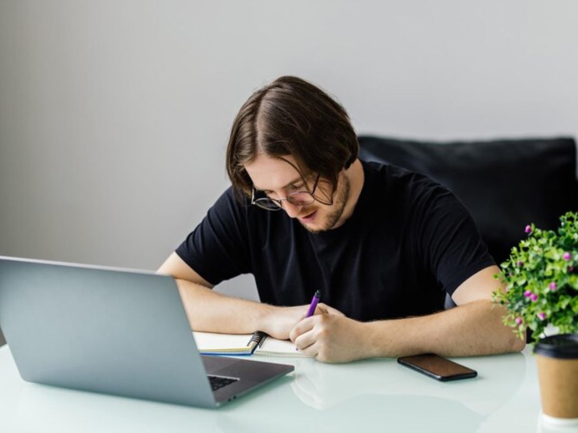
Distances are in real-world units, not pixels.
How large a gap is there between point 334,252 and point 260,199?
210mm

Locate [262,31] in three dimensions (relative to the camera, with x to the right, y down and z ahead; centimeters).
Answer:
(-8, -57, 273)

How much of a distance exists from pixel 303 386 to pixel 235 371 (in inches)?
4.7

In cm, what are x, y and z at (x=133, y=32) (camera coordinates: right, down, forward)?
(-50, -59, 282)

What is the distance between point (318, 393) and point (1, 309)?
1.72 feet

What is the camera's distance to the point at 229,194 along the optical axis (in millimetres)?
2084

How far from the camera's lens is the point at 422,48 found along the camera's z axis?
2.64m

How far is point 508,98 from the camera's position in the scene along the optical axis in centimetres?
260

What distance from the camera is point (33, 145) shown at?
115 inches

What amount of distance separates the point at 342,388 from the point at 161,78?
166 centimetres

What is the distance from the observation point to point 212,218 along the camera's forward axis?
6.84ft

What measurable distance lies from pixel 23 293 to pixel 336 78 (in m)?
1.55

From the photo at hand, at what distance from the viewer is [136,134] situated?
2.86 m

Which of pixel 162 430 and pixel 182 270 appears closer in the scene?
pixel 162 430

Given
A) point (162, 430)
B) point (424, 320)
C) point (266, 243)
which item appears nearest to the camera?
point (162, 430)

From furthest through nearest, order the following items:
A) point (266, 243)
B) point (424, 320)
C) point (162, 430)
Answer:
point (266, 243), point (424, 320), point (162, 430)

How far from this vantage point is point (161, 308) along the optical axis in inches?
49.2

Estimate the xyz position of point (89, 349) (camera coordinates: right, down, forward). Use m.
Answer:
(-0.30, 0.20, 1.35)

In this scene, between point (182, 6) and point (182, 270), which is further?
point (182, 6)

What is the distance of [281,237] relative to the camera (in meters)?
2.04

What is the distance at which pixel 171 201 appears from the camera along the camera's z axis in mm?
2871

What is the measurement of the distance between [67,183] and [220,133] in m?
0.55

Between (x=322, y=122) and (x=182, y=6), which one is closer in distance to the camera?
(x=322, y=122)
